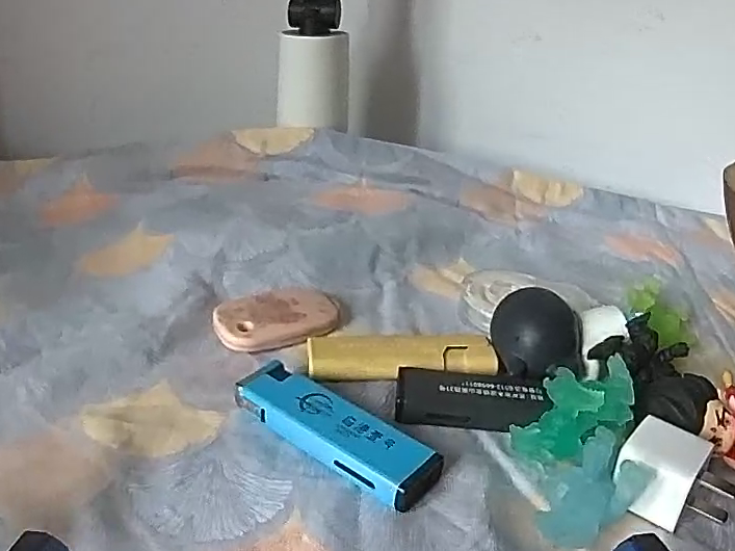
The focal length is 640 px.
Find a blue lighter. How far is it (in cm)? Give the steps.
Location: (305, 412)
Opposite edges: (320, 461), (354, 404)
Apparent size = sqrt((354 - 320)^2 + (461 - 404)^2) = 66 px
Physical size: about 2.4 cm
Depth = focal length * physical size / apparent size = 640 * 2.4 / 66 = 23.3 cm
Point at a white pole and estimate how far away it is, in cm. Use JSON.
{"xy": [311, 50], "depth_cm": 36.8}
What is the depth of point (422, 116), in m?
0.471
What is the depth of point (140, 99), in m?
0.480
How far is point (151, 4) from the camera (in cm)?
43.5
